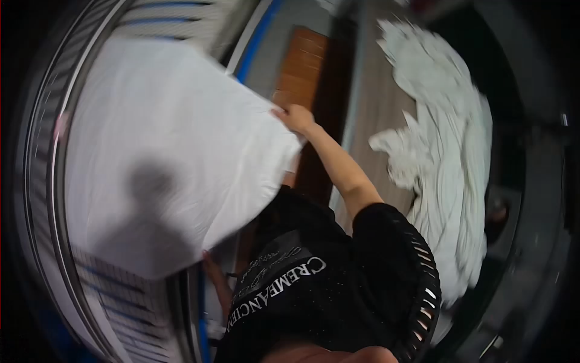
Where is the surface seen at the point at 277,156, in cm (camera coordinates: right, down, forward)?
(-4.3, -8.2, 51.0)

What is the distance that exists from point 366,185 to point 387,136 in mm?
636

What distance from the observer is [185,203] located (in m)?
0.384

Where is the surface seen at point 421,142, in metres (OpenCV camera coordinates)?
(0.733, -0.252, 0.864)

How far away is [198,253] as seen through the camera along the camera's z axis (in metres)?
0.488

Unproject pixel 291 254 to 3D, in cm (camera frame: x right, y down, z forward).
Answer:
(-0.3, 10.8, 28.5)

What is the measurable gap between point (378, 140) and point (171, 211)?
899 mm

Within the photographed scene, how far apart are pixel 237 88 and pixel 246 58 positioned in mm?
244

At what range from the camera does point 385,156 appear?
0.859 meters

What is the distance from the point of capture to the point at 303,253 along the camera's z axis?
0.279m

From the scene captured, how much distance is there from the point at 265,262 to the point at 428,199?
988mm

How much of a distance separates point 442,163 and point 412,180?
0.243 metres

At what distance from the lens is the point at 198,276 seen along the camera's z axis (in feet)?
1.874

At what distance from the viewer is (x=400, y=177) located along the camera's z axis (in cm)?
86.4

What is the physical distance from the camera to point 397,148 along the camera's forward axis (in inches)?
33.42

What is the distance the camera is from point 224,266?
1.898ft

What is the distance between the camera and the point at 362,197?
0.355 m
